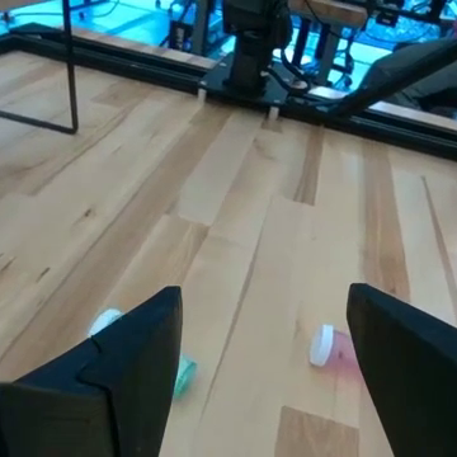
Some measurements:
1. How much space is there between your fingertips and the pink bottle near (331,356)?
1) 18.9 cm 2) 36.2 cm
1
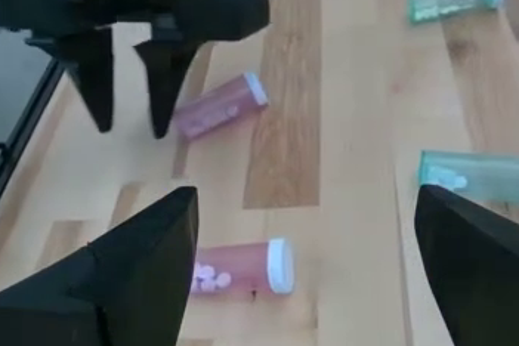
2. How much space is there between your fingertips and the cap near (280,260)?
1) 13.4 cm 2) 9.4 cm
1
